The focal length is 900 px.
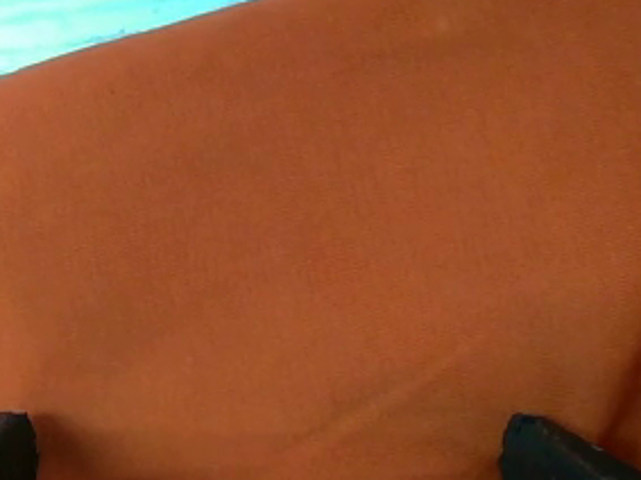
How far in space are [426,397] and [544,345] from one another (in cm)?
1.9

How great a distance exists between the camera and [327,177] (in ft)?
0.463

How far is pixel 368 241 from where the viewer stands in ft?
0.461

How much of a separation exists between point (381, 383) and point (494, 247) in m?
0.027

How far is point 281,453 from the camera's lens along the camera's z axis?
137mm

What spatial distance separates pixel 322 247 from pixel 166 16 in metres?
0.048

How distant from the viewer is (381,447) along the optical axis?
5.37 inches

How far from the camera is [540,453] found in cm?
12.7

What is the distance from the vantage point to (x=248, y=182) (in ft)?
0.463

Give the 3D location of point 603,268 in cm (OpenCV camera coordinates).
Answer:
(4.3, 0.4, 13.8)

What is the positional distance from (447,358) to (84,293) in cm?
5.7

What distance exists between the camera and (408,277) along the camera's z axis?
0.457 ft

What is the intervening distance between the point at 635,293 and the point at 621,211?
13mm

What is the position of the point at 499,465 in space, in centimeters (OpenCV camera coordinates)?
(2.9, 3.7, 14.4)

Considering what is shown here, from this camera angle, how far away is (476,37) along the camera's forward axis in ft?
0.465

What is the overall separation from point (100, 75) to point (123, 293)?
35mm

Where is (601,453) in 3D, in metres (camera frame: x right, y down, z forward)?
(0.037, 0.028, 0.119)

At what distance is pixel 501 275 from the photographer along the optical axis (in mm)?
138
